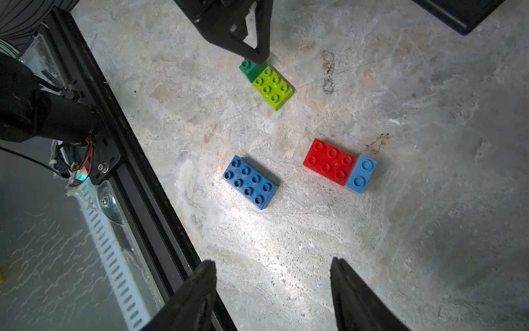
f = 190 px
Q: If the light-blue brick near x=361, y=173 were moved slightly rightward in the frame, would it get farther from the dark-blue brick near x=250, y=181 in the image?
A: yes
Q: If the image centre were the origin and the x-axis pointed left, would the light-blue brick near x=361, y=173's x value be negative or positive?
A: negative
